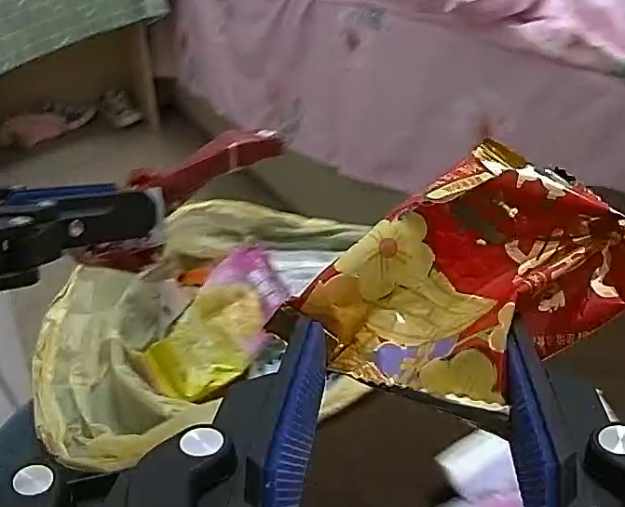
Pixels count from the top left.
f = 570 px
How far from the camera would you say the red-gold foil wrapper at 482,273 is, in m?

0.123 m

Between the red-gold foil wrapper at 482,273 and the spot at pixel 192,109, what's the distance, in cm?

169.8 cm

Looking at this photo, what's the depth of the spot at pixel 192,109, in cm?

171.0 cm

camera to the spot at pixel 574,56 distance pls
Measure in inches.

21.1 in

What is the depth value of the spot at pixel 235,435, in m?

0.087 m

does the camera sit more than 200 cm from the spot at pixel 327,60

no

